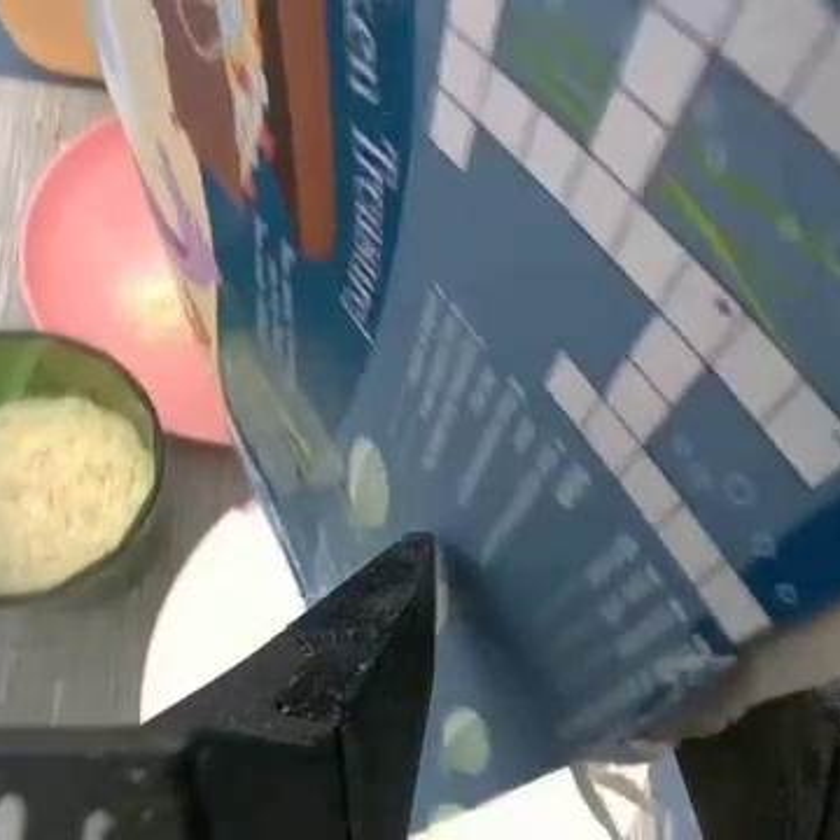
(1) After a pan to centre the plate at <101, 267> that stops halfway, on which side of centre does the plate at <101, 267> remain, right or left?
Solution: left
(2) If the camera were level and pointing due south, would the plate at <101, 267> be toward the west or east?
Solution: east
